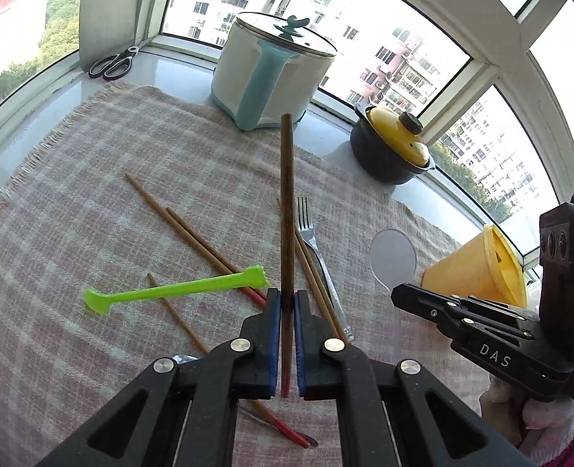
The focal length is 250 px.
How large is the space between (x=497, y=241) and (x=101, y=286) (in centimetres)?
51.0

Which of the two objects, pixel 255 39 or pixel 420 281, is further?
pixel 420 281

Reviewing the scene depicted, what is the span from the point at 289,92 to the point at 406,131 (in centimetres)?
21.6

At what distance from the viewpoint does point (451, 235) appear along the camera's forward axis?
48.1 cm

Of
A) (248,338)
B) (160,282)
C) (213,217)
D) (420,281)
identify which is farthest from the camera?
(420,281)

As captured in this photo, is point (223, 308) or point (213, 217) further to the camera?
point (213, 217)

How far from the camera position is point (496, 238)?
28.1 centimetres

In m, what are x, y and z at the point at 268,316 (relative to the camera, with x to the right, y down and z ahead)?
(-0.008, 0.034, 0.097)

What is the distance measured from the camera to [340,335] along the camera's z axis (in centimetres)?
24.6

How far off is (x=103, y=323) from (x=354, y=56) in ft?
1.92

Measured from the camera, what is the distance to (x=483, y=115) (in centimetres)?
40.1

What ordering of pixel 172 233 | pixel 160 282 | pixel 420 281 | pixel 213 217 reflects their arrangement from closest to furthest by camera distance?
1. pixel 160 282
2. pixel 172 233
3. pixel 213 217
4. pixel 420 281

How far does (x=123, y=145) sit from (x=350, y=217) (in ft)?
1.07

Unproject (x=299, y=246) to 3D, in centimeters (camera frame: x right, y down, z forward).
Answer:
(1.4, 1.5, 28.0)

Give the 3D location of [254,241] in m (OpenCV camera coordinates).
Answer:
(-0.035, 0.009, 0.266)

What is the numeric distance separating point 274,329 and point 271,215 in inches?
8.32

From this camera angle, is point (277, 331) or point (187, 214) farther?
point (187, 214)

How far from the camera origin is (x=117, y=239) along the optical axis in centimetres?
19.9

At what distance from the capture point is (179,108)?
31.5 cm

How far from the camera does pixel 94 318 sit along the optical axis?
0.16m

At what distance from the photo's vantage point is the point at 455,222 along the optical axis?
52.8 centimetres

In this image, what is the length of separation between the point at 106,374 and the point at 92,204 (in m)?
0.17

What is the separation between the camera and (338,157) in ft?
1.37
